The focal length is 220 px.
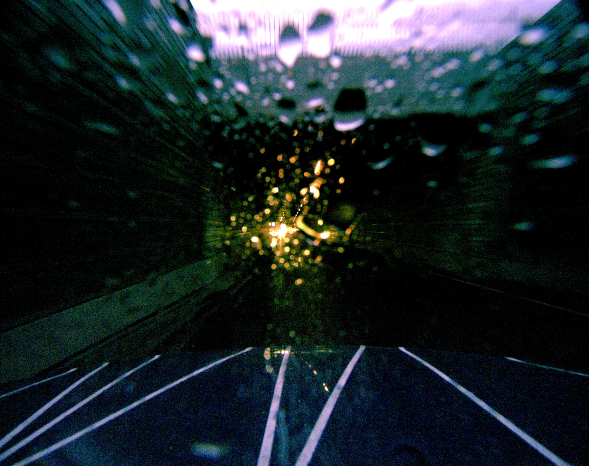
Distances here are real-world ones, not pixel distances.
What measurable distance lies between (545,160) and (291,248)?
17.2 m

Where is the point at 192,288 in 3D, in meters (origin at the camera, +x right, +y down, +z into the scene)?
(-2.53, 1.37, 5.32)

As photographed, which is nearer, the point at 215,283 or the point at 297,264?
the point at 215,283

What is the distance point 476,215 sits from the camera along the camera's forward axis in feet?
22.1

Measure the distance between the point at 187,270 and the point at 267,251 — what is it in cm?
1384

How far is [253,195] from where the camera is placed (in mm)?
16399

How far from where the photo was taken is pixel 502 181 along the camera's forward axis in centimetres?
593

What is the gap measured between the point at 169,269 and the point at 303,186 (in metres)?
12.7

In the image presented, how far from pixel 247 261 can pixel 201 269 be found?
21.0ft

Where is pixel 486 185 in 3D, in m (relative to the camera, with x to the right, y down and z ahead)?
(5.47, -1.35, 6.43)

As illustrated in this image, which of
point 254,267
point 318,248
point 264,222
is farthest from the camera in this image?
point 264,222

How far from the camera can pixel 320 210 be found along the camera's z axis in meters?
37.2

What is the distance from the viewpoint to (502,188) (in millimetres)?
5957

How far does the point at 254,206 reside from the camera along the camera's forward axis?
16.4m

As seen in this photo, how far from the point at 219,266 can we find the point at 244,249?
15.8 ft

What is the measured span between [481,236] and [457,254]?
1102 mm

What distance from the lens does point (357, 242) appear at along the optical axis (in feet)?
62.7

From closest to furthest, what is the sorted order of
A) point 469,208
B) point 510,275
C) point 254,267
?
point 510,275 → point 469,208 → point 254,267

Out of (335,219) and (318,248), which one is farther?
(335,219)

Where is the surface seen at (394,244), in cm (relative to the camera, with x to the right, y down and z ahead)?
(550, 65, 1220)

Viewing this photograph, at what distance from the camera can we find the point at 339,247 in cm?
2118

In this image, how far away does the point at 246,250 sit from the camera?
13443mm
